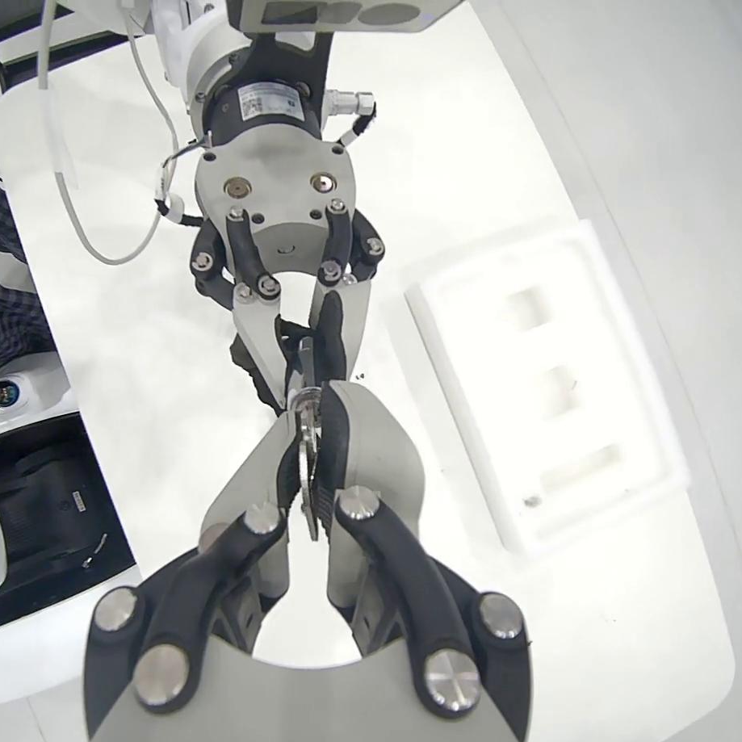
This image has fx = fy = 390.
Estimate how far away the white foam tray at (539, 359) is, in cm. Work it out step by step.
Physical size ≈ 30.7 cm
Edge pixels: (494, 245), (603, 524)
Size in pixels = √((603 - 494)² + (524 - 245)²) = 300 px
Depth = focal length · physical size / size in pixels = 390 · 30.7 / 300 = 39.9 cm
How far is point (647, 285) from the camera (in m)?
1.06
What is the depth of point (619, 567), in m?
0.42
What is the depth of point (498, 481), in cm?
37.8
